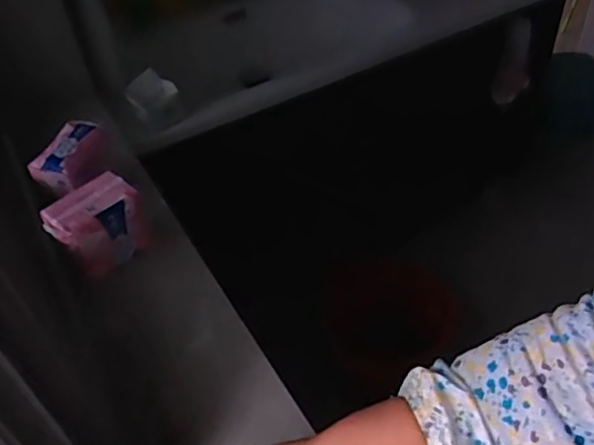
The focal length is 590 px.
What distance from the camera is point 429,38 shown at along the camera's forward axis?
1.176 metres

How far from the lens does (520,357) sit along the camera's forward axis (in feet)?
1.169

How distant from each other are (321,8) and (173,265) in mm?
850

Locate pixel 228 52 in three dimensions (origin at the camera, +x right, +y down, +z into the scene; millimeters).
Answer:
(-155, -383, 1333)

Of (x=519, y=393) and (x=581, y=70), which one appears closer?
(x=519, y=393)

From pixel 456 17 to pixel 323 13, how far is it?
29.7 cm

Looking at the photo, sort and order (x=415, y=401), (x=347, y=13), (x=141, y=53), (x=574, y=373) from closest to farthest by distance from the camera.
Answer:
1. (x=574, y=373)
2. (x=415, y=401)
3. (x=141, y=53)
4. (x=347, y=13)

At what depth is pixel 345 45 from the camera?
4.184ft

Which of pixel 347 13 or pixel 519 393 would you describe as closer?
pixel 519 393

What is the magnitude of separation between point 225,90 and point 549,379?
1132mm

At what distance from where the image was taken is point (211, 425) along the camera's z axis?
53.4 cm

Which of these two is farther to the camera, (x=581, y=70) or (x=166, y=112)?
(x=581, y=70)

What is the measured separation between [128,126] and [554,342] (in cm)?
76.7

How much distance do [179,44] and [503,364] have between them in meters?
1.087

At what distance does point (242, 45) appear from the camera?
1.341m

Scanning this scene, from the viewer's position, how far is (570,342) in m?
0.347

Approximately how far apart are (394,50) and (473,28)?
0.161 metres

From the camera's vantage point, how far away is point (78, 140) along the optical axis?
71.4 cm

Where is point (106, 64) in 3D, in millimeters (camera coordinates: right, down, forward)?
(-331, -274, 1025)

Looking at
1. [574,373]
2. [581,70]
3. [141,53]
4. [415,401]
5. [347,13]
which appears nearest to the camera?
[574,373]

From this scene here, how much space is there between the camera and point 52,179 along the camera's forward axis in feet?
2.248

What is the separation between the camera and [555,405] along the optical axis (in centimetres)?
34.0

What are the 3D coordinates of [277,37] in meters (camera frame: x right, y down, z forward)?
(-0.045, -0.419, 1.345)
